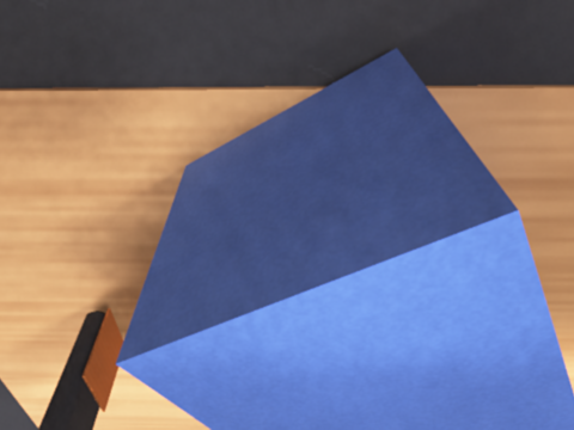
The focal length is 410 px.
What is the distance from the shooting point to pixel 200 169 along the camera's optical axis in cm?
9.1

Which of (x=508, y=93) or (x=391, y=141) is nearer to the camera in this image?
(x=391, y=141)

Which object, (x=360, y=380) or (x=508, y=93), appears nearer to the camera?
(x=360, y=380)

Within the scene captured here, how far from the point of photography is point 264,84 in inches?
3.46

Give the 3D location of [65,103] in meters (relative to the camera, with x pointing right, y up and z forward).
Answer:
(-0.048, 0.024, 0.088)

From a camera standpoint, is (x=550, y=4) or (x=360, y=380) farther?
(x=550, y=4)

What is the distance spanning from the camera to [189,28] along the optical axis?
0.08m

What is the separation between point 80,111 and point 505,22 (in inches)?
3.51

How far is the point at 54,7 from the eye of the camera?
78mm

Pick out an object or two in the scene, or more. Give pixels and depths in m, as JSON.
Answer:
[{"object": "cube", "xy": [349, 277], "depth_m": 0.046}]

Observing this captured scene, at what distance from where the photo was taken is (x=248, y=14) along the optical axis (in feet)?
0.26

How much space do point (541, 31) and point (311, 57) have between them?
0.04 m

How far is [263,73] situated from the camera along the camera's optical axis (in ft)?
0.28

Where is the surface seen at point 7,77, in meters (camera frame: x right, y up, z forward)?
(-0.060, 0.029, 0.086)

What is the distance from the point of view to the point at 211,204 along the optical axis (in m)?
0.08

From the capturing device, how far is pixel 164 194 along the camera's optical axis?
0.10 metres

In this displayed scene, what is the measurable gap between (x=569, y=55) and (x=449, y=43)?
0.03 m
